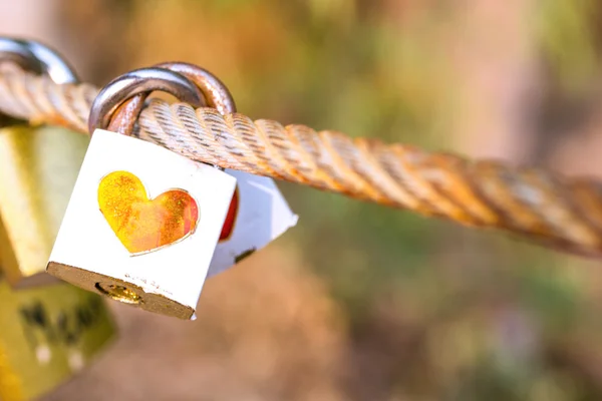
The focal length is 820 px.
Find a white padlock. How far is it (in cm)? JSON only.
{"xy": [141, 225], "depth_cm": 19.8}
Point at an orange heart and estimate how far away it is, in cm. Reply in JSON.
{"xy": [145, 213], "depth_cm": 19.9}
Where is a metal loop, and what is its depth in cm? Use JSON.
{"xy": [139, 88], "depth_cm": 20.2}
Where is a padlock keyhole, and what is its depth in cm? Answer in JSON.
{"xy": [119, 293], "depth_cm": 20.9}
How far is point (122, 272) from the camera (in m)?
0.20
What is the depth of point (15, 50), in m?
0.25
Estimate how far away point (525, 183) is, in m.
0.17
